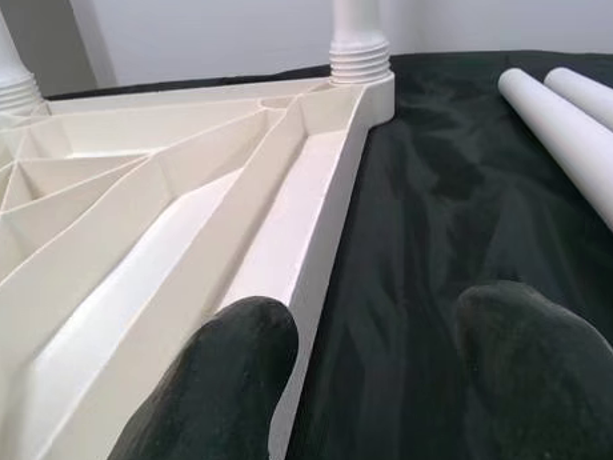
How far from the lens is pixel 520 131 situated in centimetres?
35.7

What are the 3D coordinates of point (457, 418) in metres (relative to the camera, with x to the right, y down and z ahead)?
(0.043, 0.053, 0.149)

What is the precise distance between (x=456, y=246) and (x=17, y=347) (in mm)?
178

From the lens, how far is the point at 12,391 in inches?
7.35

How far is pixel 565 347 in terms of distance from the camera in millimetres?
68

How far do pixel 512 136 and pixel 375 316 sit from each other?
20.9 centimetres

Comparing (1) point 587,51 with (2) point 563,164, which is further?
(1) point 587,51

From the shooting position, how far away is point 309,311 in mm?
185

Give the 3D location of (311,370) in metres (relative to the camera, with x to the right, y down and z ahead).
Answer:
(0.002, 0.046, 0.174)

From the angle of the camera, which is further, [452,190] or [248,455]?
[452,190]

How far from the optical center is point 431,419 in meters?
0.150

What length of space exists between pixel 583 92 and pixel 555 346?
0.344m

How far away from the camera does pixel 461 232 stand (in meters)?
0.242

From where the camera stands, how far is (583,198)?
26.1 centimetres

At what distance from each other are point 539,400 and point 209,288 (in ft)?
0.530

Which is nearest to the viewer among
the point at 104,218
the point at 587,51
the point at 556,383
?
the point at 556,383

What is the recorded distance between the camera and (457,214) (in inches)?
10.16

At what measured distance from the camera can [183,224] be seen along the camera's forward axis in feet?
0.958

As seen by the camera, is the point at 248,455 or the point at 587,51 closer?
the point at 248,455

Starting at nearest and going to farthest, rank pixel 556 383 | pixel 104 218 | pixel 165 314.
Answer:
pixel 556 383 < pixel 165 314 < pixel 104 218

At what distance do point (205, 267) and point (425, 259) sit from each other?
9.1cm

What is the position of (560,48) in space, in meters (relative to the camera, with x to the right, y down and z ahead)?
(0.243, -0.173, 0.514)

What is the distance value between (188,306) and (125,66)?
20.50 inches
